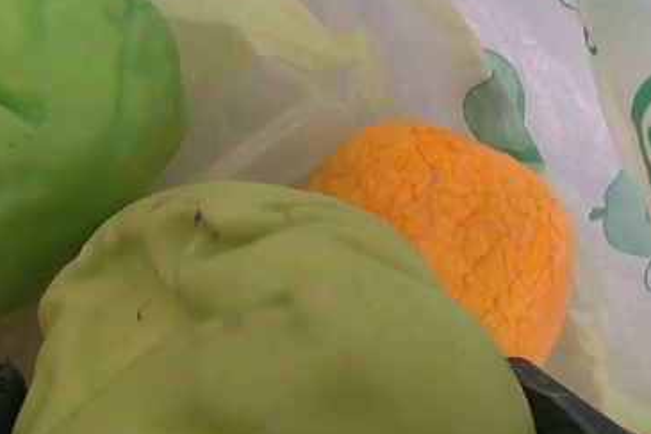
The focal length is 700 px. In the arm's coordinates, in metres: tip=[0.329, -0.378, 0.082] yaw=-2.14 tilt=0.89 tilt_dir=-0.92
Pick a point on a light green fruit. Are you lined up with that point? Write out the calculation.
Light green fruit: pixel (270, 406)
Going straight down, the gripper lands at: (259, 399)
Offset right in the picture ≈ -0.010 m
Offset up in the picture ≈ -0.001 m
Picture right, in the arm's axes = (cos(yaw), sin(yaw)) = (cos(-2.14), sin(-2.14)) = (-0.539, -0.842)
Picture up, in the arm's axes = (-sin(yaw), cos(yaw)) = (0.842, -0.539)
Move = offset right · picture right + offset up · picture up = -0.010 · (-0.539, -0.842) + (-0.001) · (0.842, -0.539) = (0.005, 0.009) m
New position = tip + move = (0.329, -0.378) + (0.005, 0.009) = (0.334, -0.369) m
Length of the move = √(0.005² + 0.009²) = 0.010 m
Lined up (within 0.02 m)? 0.010 < 0.02, so yes
